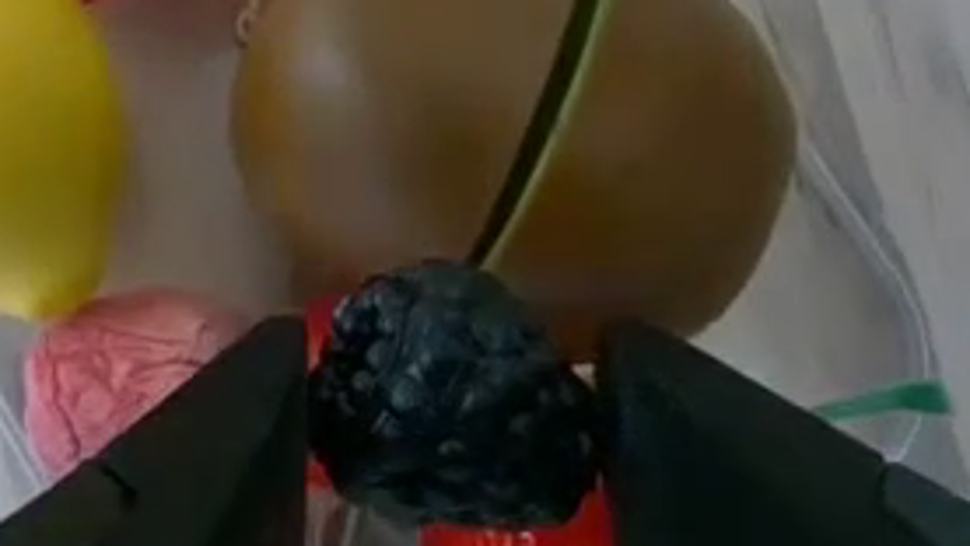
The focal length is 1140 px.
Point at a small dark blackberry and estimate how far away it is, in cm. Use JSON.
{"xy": [449, 407], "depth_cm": 9.5}
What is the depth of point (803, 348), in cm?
15.9
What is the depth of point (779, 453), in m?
0.076
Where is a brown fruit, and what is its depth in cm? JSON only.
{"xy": [513, 99], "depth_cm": 11.8}
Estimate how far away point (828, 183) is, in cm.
16.3
